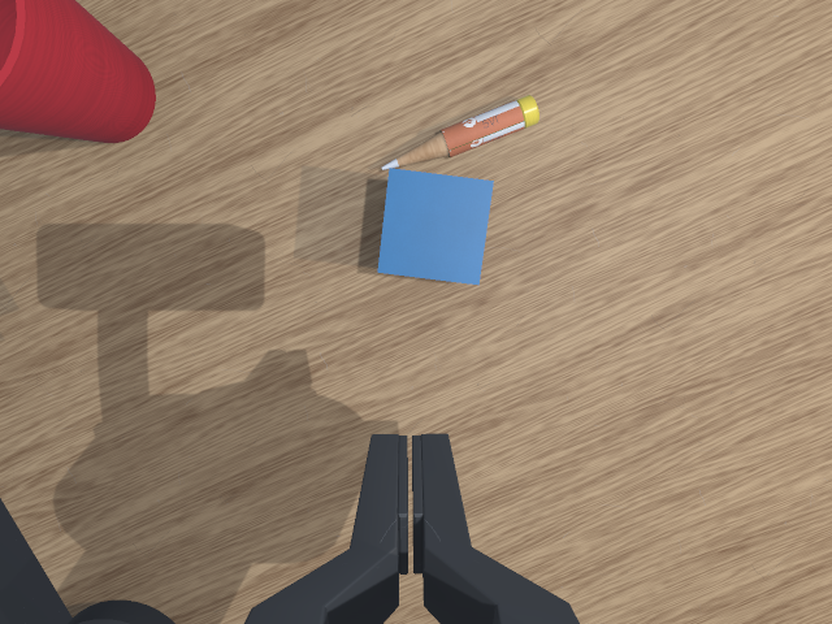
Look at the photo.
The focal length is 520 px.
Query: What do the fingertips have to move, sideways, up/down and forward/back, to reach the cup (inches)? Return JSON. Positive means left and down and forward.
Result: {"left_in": 5.4, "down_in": -2.3, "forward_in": 6.1}
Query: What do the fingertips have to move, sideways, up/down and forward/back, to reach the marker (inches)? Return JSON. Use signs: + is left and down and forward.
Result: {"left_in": -1.4, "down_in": -1.0, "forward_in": 8.2}
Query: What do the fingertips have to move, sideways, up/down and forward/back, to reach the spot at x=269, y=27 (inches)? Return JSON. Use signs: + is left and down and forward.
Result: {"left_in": 3.0, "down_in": -2.9, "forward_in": 9.7}
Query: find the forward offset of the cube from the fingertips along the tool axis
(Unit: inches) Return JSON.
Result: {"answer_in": 6.2}
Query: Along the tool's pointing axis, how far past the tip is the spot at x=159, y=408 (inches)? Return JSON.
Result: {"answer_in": 6.5}
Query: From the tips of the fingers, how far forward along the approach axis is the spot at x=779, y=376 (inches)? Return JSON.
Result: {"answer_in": 6.5}
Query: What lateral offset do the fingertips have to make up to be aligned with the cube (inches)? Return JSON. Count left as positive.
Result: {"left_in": -0.5}
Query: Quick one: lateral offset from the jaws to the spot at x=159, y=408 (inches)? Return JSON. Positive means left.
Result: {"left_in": 6.0}
